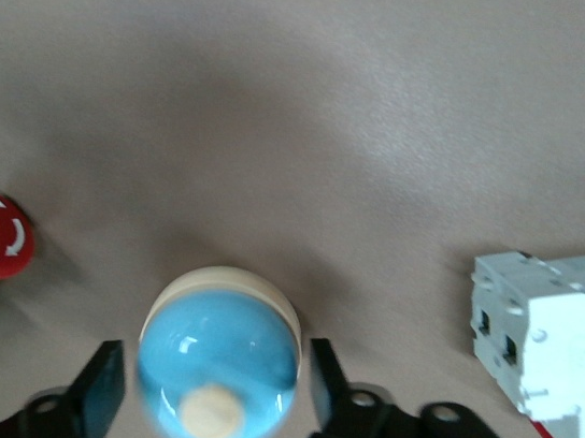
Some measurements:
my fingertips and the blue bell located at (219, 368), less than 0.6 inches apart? No
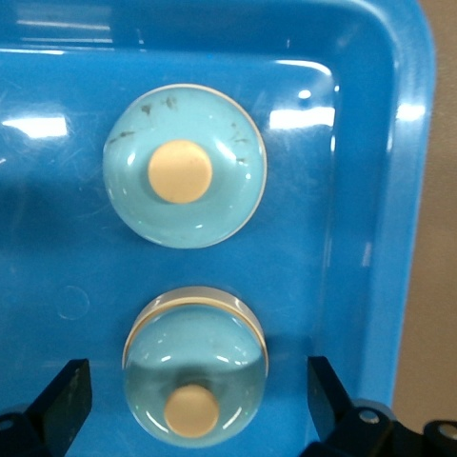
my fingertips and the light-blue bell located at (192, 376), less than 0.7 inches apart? No
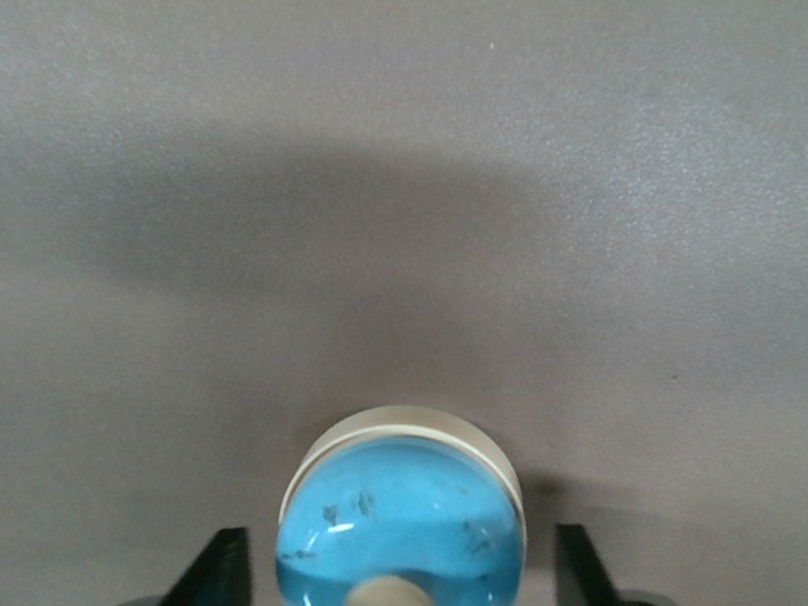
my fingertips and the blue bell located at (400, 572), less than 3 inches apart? Yes
